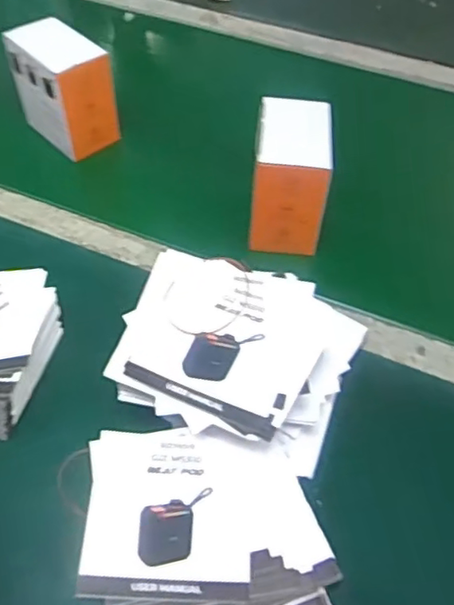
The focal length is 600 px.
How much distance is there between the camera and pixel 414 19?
868mm

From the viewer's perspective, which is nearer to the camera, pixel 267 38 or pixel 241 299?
pixel 241 299

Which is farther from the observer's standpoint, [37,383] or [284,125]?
[284,125]

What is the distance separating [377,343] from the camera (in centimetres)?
52.8

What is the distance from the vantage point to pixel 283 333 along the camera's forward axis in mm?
419

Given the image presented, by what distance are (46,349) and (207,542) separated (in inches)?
8.18

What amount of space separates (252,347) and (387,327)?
0.181 m

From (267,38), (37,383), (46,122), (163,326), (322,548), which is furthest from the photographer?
(267,38)

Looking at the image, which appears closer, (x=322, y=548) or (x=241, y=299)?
(x=322, y=548)

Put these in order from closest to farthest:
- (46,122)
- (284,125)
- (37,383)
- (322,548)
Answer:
1. (322,548)
2. (37,383)
3. (284,125)
4. (46,122)

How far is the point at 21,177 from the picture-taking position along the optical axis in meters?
1.165

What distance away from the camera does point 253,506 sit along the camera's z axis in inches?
15.60

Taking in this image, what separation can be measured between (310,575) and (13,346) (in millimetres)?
268

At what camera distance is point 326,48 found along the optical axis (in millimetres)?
827

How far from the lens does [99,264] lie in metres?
0.560

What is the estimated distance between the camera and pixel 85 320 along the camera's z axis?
0.519 metres

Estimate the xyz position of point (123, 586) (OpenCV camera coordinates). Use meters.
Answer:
(-0.060, 0.164, 0.361)

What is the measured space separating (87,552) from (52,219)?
1.125 ft

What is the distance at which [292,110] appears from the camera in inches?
21.71

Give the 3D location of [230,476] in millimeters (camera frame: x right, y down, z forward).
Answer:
(2, 114, 407)

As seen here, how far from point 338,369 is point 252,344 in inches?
3.68

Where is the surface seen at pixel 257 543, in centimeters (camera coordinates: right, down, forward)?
(1.9, 14.8, 38.3)

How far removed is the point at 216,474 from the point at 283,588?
3.10 inches
